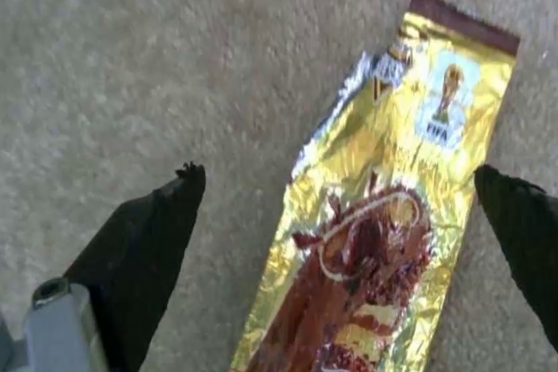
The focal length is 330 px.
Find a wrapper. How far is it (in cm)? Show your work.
Position in the image: (380, 193)
Edges: (291, 180), (463, 231)
Span in the image = √((463 − 291)² + (231 − 180)²) = 179 px
Real span ≈ 6.9 cm
Depth = focal length × real span / span in the image = 330 × 6.9 / 179 = 12.7 cm
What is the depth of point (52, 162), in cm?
14.1
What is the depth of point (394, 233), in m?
0.129
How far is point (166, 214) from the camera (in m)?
0.095
